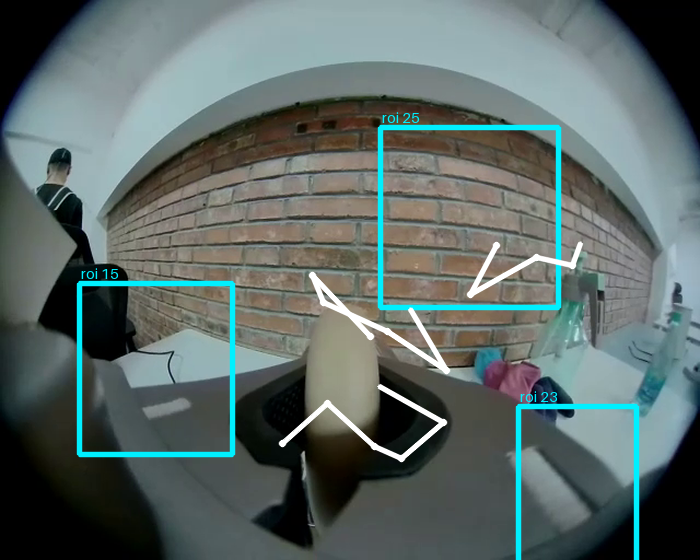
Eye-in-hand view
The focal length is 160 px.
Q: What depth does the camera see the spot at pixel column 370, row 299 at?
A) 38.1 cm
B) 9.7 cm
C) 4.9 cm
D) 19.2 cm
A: A
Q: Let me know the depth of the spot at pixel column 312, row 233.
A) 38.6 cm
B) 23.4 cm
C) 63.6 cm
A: A
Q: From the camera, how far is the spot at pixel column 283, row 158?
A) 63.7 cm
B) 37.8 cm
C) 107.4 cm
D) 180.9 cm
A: B
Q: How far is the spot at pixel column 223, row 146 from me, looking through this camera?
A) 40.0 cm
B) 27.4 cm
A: A
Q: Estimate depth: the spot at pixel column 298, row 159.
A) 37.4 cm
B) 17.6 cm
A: A
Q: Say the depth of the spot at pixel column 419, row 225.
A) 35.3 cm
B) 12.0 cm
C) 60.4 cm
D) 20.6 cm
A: A
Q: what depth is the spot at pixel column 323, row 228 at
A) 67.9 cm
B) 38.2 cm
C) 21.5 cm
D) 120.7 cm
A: B
